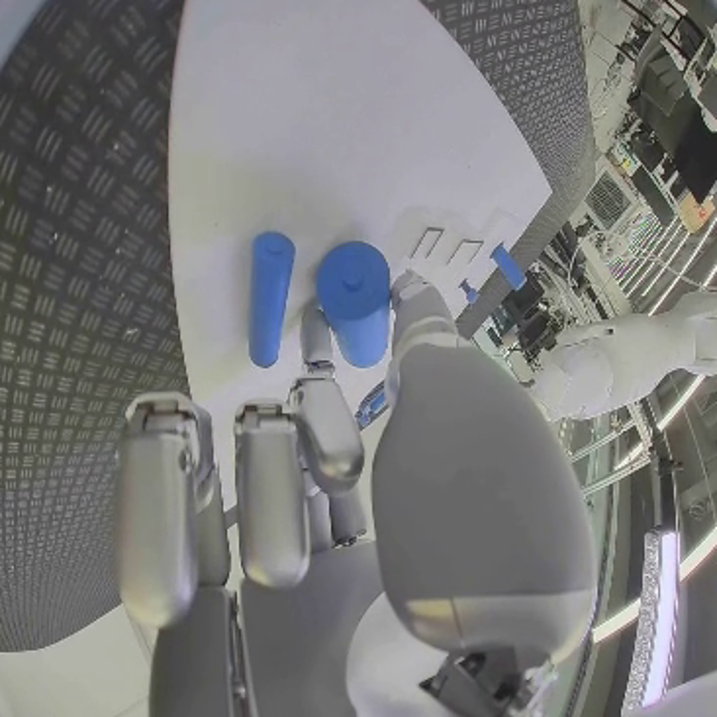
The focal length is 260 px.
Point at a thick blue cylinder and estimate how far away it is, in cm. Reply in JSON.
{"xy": [275, 255], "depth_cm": 7.8}
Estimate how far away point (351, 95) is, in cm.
6.4
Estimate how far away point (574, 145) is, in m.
0.207
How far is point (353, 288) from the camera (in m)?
0.114
